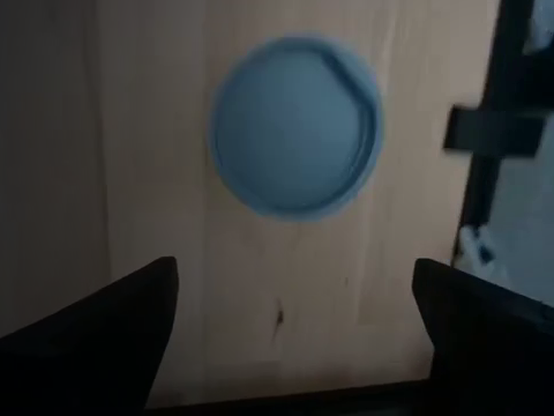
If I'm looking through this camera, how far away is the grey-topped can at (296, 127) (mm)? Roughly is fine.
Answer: 126
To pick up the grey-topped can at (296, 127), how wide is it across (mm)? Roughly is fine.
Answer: 59
